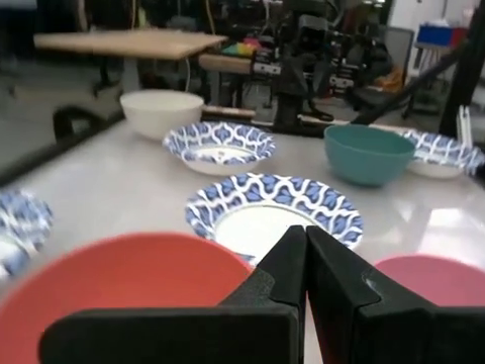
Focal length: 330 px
(1) To center the red bowl near x=100, y=278 on the gripper's axis, what sideways and vertical motion is required (m)?
Solution: left 0.125, down 0.076
(2) Still short of the red bowl near x=100, y=278 after the jaws advance 0.05 m straight ahead?
Solution: Yep
